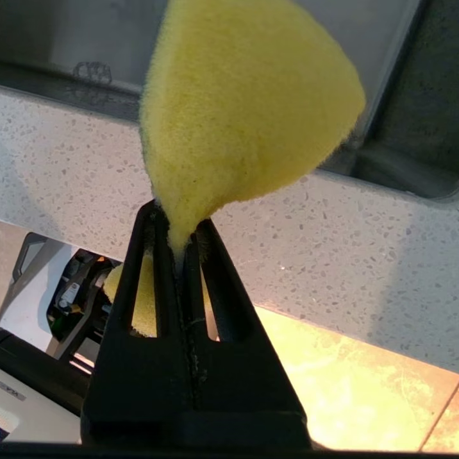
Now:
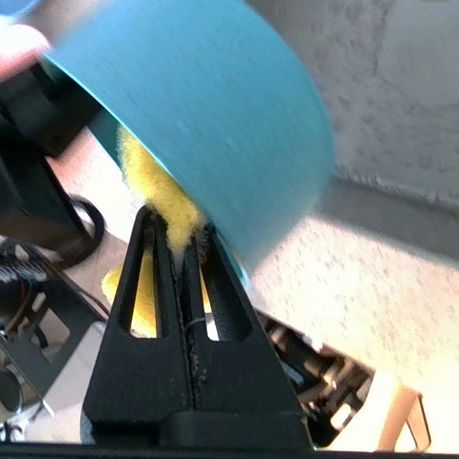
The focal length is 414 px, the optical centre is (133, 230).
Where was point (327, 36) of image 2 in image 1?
out of view
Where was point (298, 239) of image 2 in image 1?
[85, 145]
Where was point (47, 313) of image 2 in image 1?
out of view
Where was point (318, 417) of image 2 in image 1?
hidden
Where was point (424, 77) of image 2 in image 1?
out of view
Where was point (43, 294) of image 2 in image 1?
out of view
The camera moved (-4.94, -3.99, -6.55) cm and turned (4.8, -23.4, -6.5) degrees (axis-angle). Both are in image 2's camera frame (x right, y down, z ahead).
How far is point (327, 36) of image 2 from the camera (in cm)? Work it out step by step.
Match in image 1: out of view, so can't triangulate
Depth by eye ≈ 50.9 cm
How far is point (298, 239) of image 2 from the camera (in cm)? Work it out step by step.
Match in image 1: (85, 145)
Lens distortion: small
With the camera's turn undone = (85, 145) rotated by (-4.8, 23.4, 6.5) degrees = (266, 183)
Disparity in y = 183 − 239 = -56 px
Pixels from centre = 183 − 230 = -47 px
Depth = (focal length × move down − pixels from centre × move ahead) ÷ disparity = (414 × (-3.99) − (-47) × (-6.55)) ÷ (-56) = (-1651.86 − 307.85) ÷ (-56) = -1959.71 ÷ (-56) = 35.0 cm
